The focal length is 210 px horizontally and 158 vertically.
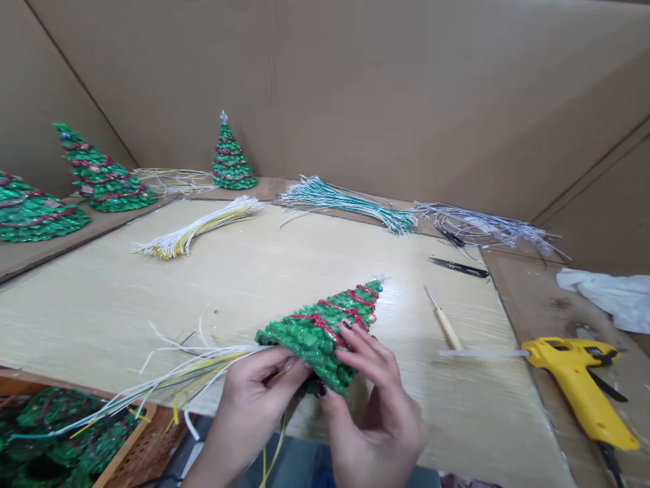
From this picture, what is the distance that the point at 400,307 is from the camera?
0.300 metres

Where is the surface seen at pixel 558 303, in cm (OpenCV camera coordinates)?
(37.6, 12.7, 31.4)

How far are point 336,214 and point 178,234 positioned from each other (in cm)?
30.0

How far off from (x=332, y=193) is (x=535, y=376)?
537 mm

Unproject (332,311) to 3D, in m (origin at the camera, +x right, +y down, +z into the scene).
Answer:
(0.009, 0.089, 0.210)

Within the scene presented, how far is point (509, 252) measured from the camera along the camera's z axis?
41.8cm

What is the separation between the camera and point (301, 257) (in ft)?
1.222

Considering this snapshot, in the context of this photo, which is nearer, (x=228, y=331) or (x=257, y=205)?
(x=228, y=331)

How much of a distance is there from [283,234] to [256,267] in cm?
10.8

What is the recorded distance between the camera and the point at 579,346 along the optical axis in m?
0.228

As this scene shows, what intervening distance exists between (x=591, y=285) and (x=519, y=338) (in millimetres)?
205

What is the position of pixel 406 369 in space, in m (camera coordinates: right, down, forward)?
(0.093, 0.188, 0.231)

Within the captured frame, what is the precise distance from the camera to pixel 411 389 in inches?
8.42

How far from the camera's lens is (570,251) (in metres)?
1.756

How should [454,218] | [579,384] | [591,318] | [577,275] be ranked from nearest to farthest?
[579,384], [591,318], [577,275], [454,218]

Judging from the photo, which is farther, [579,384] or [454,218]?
[454,218]

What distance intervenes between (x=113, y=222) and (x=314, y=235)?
355mm

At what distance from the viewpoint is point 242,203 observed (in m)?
0.448

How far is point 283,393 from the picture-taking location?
0.161 metres

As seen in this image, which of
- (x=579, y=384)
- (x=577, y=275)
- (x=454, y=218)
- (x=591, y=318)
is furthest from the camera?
(x=454, y=218)

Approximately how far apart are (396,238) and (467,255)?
145 millimetres

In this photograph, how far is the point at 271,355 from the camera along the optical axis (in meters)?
0.173
